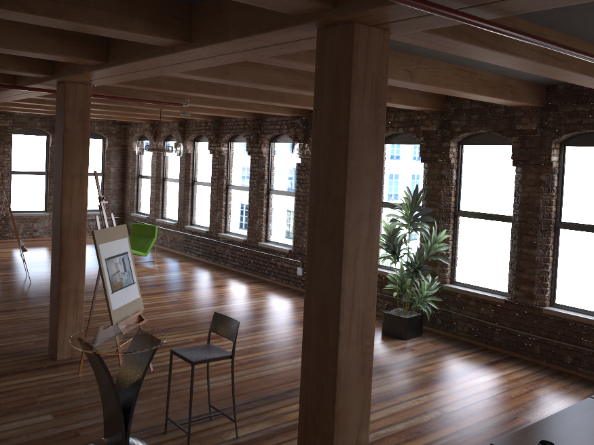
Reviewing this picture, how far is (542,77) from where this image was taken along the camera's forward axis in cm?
663

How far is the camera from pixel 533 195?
7.44 metres

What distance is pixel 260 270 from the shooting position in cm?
1187

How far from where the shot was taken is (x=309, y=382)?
3.44 m

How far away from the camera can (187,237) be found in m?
14.0

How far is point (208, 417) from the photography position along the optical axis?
518cm

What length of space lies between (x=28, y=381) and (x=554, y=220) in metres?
6.20

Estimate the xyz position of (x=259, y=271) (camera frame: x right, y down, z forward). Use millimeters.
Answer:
(-734, 962, 11908)

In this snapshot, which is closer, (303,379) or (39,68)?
(303,379)

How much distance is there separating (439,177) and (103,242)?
474cm

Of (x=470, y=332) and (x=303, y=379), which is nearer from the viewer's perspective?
(x=303, y=379)

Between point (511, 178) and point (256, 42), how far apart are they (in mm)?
5154

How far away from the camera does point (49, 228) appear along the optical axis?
15.5 meters

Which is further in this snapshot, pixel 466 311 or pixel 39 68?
pixel 466 311

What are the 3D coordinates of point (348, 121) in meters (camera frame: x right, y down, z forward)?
(0.27, -0.53, 3.13)

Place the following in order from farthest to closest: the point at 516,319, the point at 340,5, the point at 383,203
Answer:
the point at 383,203 → the point at 516,319 → the point at 340,5

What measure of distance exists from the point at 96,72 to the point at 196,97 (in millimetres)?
3612

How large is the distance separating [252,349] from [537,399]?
326 cm

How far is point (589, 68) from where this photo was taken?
4.77 m

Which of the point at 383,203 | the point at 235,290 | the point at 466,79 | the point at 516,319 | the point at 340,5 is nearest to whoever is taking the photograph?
the point at 340,5

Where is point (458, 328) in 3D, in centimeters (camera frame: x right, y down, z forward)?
(221, 145, 837)

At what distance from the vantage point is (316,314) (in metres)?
3.38

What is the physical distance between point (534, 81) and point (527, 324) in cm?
298
